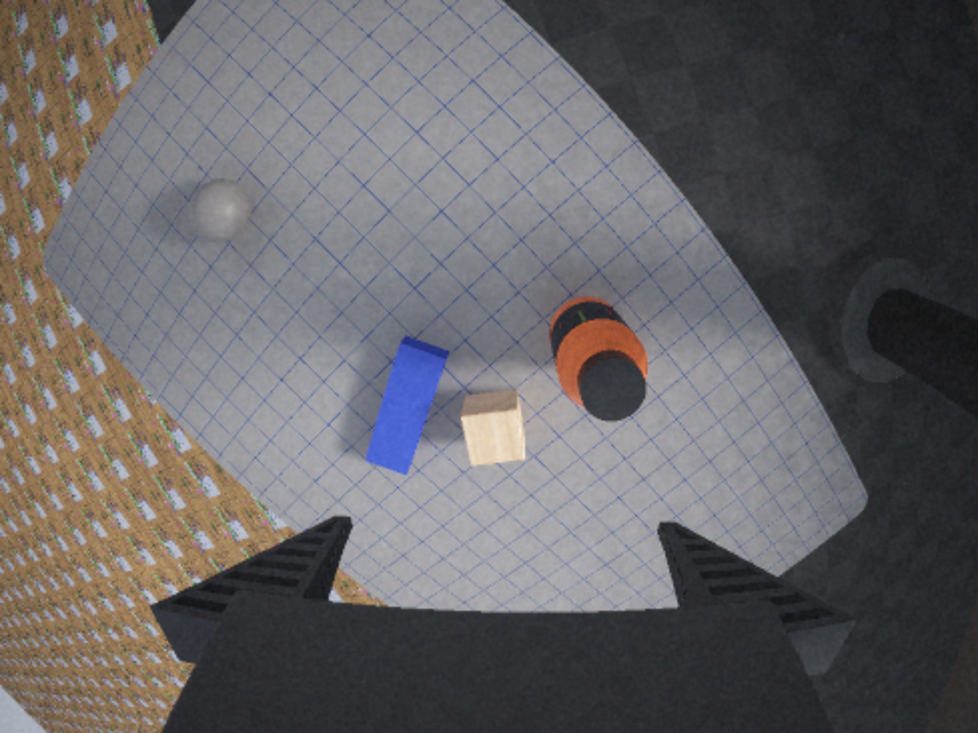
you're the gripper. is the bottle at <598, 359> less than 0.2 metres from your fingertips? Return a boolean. true
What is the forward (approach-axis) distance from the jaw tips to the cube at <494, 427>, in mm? 151
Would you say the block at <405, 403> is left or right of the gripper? left
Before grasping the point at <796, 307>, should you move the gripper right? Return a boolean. true
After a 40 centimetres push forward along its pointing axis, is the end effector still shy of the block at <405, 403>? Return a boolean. false
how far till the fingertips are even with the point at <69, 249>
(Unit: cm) 19.0
